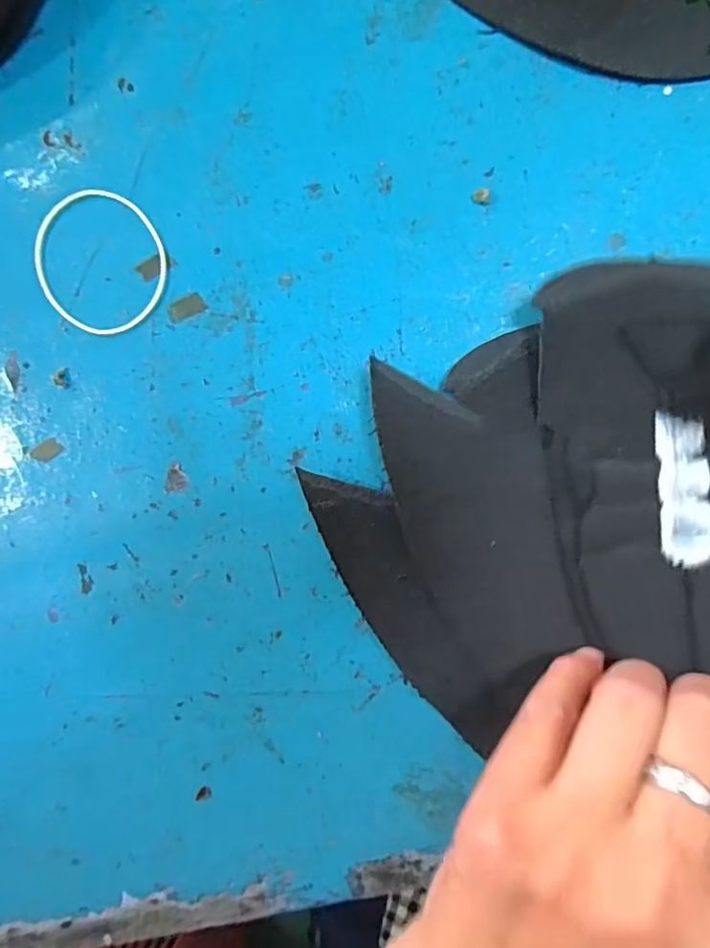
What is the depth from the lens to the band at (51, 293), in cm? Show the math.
Opposite edges: (100, 189), (100, 337)
Real size across the view ≈ 5.7 cm
Size in pixels = 337 - 189 = 148 px
Focal length ≈ 580 px
Distance = focal length · real size / size in pixels = 580 · 5.7 / 148 = 22.3 cm
